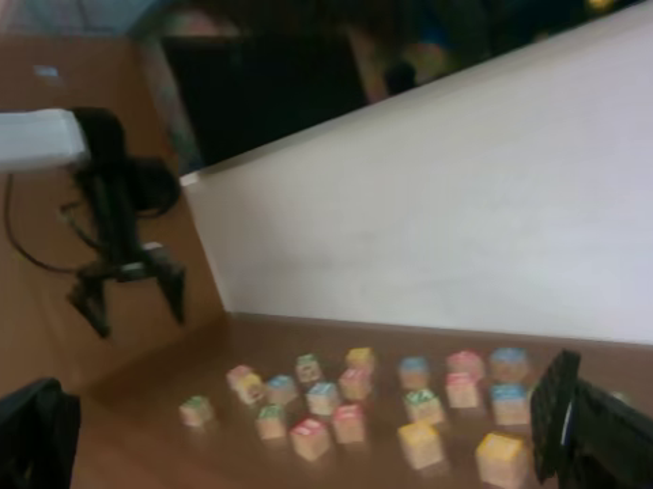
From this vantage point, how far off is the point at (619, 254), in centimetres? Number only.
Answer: 57.1
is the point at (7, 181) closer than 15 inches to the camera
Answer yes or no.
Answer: no
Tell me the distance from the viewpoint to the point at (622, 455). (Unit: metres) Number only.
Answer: 0.075
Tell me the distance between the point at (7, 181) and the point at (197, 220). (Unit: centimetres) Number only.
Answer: 44.0
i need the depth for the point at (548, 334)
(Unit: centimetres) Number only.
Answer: 65.7
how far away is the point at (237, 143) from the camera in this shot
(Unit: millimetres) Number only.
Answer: 1256
